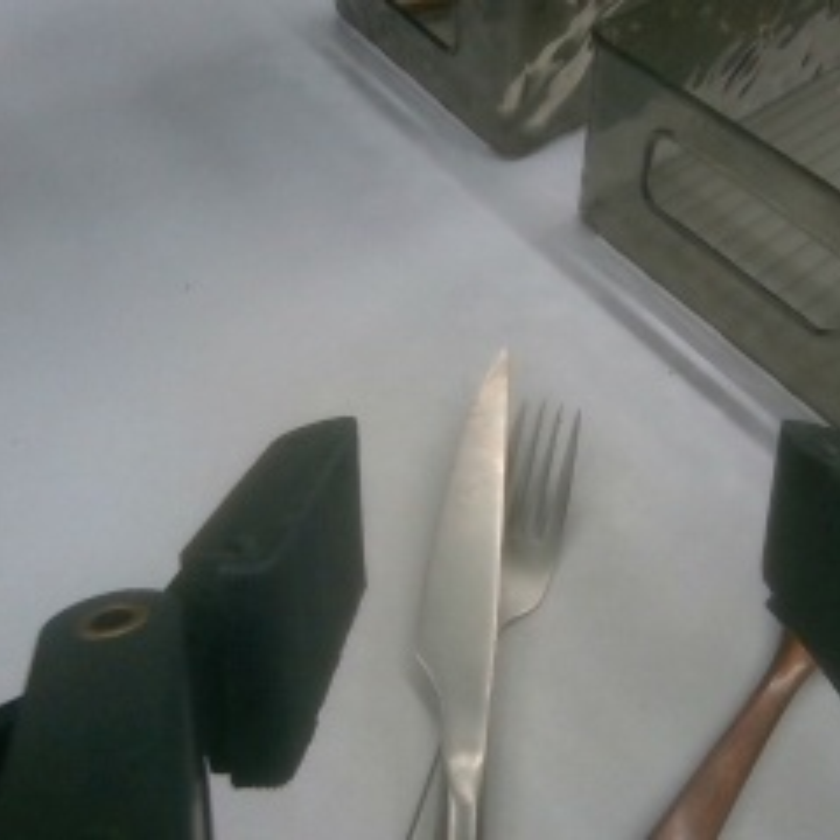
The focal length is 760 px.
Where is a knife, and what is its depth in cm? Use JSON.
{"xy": [463, 575], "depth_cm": 20.4}
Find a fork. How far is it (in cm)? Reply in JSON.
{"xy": [540, 453], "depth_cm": 24.4}
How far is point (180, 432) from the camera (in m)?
0.249
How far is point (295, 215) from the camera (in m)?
0.306
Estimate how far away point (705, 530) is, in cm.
22.9
